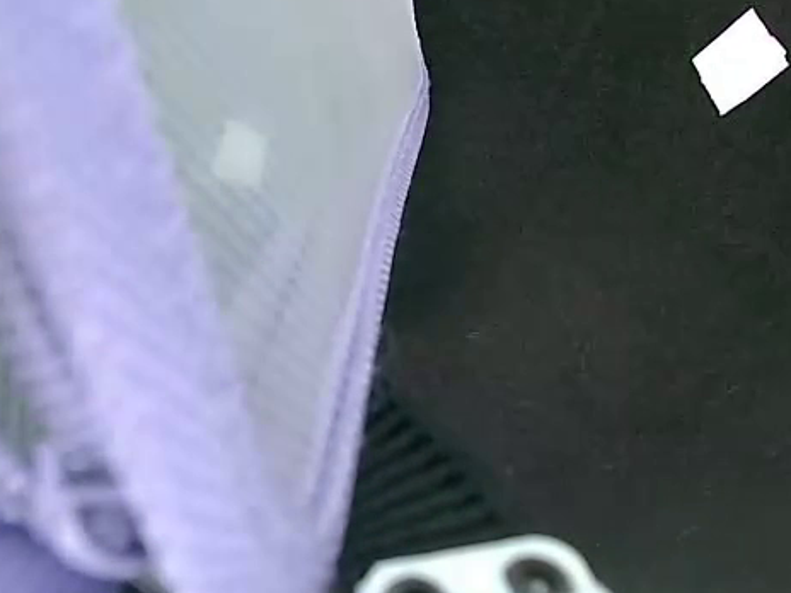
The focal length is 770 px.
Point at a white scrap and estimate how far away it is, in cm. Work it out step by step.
Pixel: (740, 60)
Opposite edges: (717, 37), (758, 89)
Apparent size = sqrt((758 - 717)**2 + (89 - 37)**2) = 66 px
Actual size ~ 2.1 cm
Depth = focal length * actual size / apparent size = 770 * 2.1 / 66 = 24.5 cm
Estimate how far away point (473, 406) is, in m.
0.270
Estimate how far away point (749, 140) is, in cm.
24.5
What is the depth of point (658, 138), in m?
0.245
